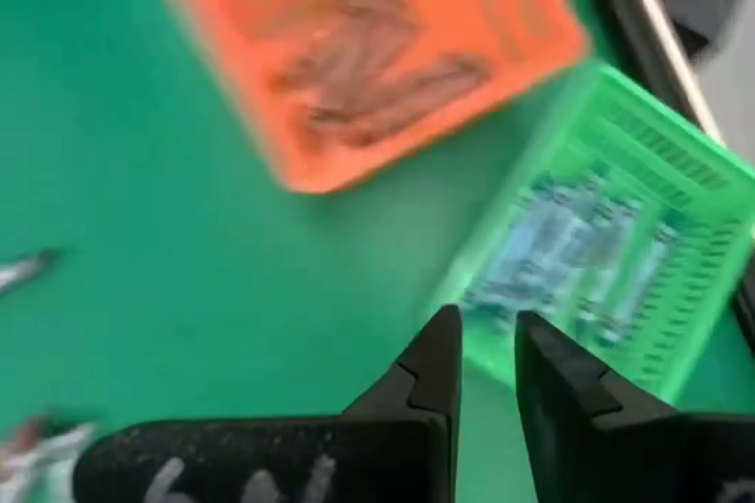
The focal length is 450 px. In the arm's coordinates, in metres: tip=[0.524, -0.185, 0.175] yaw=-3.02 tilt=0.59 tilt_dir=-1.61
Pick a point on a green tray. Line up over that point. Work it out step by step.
Green tray: pixel (625, 266)
Going straight down, the gripper lands at: (437, 344)
Error right in the picture ≈ 0.104 m
Error up in the picture ≈ 0.044 m
Picture right, in the arm's axes = (cos(yaw), sin(yaw)) = (cos(-3.02), sin(-3.02)) = (-0.993, -0.121)
Picture up, in the arm's axes = (-sin(yaw), cos(yaw)) = (0.121, -0.993)
Move = error right × picture right + error up × picture up = 0.104 × (-0.993, -0.121) + 0.044 × (0.121, -0.993) = (-0.098, -0.056) m
New position = tip + move = (0.524, -0.185) + (-0.098, -0.056) = (0.426, -0.241) m
Length of the move = √((-0.098)² + (-0.056)²) = 0.113 m
Lined up before moving (within 0.02 m)? 0.113 ≥ 0.02, so no
